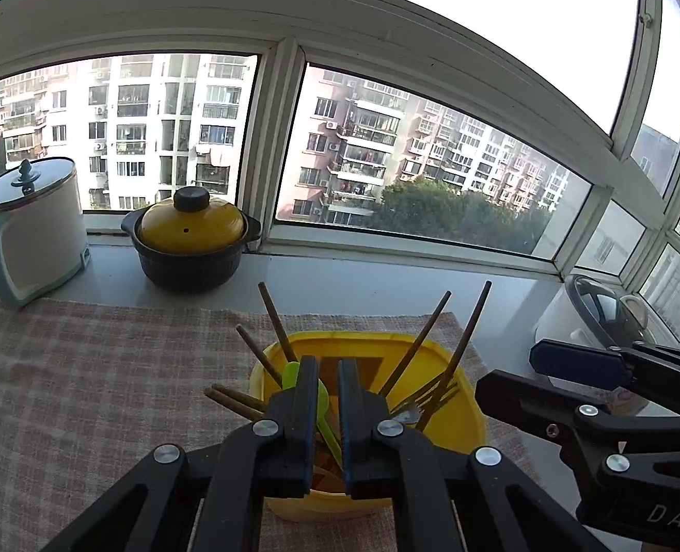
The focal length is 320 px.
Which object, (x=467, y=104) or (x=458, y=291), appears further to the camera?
(x=458, y=291)

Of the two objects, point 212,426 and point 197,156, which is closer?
point 212,426

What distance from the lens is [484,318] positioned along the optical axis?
1.739ft

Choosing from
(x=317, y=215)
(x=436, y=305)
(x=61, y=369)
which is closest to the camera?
(x=61, y=369)

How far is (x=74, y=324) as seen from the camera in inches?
11.27

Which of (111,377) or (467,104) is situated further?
(467,104)

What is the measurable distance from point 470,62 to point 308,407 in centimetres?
52.0

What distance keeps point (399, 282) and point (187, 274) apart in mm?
352

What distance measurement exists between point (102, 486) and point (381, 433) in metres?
0.272

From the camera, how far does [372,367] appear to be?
24.0 centimetres

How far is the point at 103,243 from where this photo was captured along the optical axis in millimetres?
422

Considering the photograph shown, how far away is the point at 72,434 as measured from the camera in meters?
0.192

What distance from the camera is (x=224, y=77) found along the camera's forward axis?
0.384 metres

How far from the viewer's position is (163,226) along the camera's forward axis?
34.8cm

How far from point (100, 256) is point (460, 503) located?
1.762 feet

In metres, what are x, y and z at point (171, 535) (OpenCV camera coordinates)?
(-0.034, 0.053, 0.041)

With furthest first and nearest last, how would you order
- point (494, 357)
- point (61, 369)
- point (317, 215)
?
point (317, 215), point (494, 357), point (61, 369)

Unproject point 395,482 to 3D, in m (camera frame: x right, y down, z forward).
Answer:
(0.014, 0.048, 0.063)

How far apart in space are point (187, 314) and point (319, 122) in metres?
0.350

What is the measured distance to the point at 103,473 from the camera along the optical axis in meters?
0.180

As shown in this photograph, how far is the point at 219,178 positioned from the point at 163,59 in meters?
0.227

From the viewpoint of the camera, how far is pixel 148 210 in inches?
14.76

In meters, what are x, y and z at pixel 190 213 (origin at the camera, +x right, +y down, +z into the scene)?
(-0.187, -0.080, 0.364)
